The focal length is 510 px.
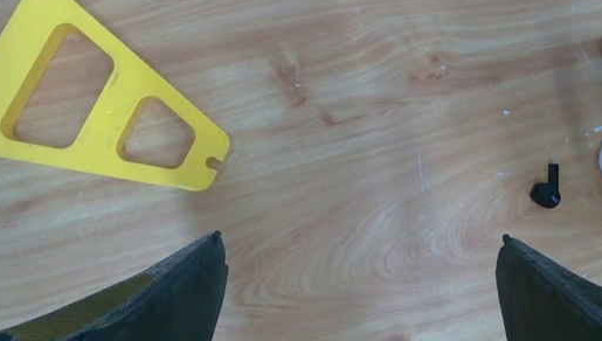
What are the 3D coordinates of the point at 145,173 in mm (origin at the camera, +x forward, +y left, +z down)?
(278, 81, 2)

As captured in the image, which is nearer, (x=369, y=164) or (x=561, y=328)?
(x=561, y=328)

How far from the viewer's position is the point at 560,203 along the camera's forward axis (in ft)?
1.038

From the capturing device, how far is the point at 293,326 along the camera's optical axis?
295mm

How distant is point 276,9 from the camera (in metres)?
0.305

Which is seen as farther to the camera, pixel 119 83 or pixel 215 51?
pixel 215 51

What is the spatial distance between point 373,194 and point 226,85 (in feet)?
0.351

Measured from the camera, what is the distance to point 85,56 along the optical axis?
0.293 meters

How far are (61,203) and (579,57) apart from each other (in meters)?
0.332

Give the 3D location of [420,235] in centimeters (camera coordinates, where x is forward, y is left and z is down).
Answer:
(30.6, -7.4, 4.0)

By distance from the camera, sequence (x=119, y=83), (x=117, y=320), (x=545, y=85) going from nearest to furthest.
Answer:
(x=117, y=320)
(x=119, y=83)
(x=545, y=85)

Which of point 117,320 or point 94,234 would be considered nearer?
point 117,320

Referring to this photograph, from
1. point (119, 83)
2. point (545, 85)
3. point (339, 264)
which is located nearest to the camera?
point (119, 83)

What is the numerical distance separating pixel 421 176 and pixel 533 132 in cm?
8.4

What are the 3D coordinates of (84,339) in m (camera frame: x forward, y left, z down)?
(0.080, 0.033, 0.026)

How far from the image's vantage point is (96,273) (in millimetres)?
287

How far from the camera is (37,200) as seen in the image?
28.6 centimetres

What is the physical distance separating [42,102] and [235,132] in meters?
0.101

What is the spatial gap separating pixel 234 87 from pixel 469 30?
0.500ft

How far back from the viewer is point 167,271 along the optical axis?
0.379 ft

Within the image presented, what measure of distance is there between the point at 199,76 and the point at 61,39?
73 millimetres

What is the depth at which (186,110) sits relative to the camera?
11.07 inches

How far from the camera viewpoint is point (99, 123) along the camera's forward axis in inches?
10.89
